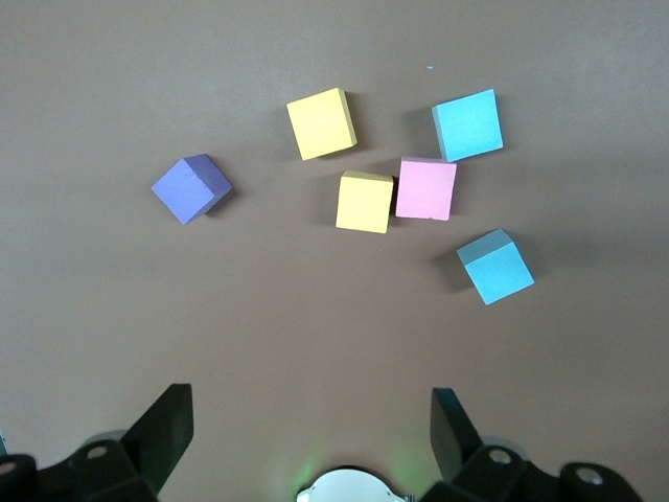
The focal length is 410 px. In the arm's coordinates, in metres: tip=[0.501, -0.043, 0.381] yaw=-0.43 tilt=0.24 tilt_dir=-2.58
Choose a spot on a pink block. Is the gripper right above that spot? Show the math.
Pink block: at (425, 187)
Spot straight below the gripper: (365, 230)
Error right in the picture ≈ 0.068 m
Error up in the picture ≈ 0.049 m
Picture right, in the arm's axes = (cos(yaw), sin(yaw)) = (cos(-0.43), sin(-0.43)) = (0.909, -0.417)
Picture up, in the arm's axes = (-sin(yaw), cos(yaw)) = (0.417, 0.909)
Move = error right × picture right + error up × picture up = 0.068 × (0.909, -0.417) + 0.049 × (0.417, 0.909) = (0.082, 0.016) m
Target = tip + move = (0.501, -0.043) + (0.082, 0.016) = (0.583, -0.027) m
Length of the move = √(0.082² + 0.016²) = 0.084 m
Lined up (within 0.02 m)? 0.084 ≥ 0.02, so no
